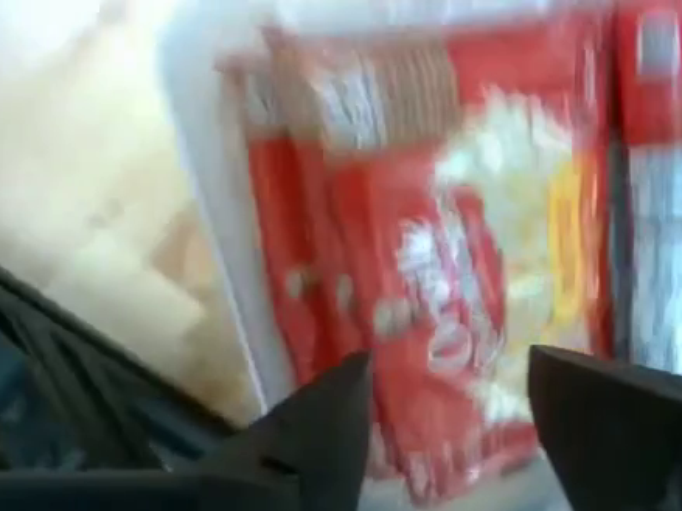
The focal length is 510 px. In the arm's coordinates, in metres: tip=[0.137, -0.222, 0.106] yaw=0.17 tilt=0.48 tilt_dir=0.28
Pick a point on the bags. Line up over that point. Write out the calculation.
Bags: at (443, 233)
Going straight down, the gripper lands at: (370, 313)
Gap right in the picture ≈ 0.023 m
Gap up in the picture ≈ 0.021 m
Picture right, in the arm's axes = (cos(yaw), sin(yaw)) = (cos(0.17), sin(0.17)) = (0.986, 0.169)
Picture up, in the arm's axes = (-sin(yaw), cos(yaw)) = (-0.169, 0.986)
Move = gap right × picture right + gap up × picture up = 0.023 × (0.986, 0.169) + 0.021 × (-0.169, 0.986) = (0.019, 0.025) m
New position = tip + move = (0.137, -0.222) + (0.019, 0.025) = (0.156, -0.197) m
Distance to move = √(0.019² + 0.025²) = 0.031 m
Lined up before the move (within 0.02 m)? 0.031 ≥ 0.02, so no
